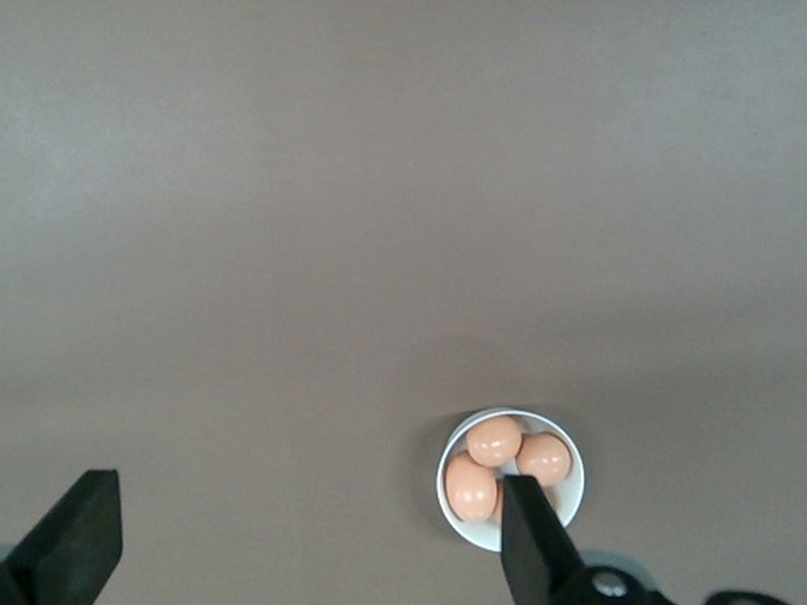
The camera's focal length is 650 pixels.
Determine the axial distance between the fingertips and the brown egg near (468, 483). 340 millimetres
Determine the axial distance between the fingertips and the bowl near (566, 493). 344 millimetres
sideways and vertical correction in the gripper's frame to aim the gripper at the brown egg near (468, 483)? 102 millimetres to the right / 167 millimetres down
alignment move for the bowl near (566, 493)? 183 millimetres to the right / 179 millimetres down
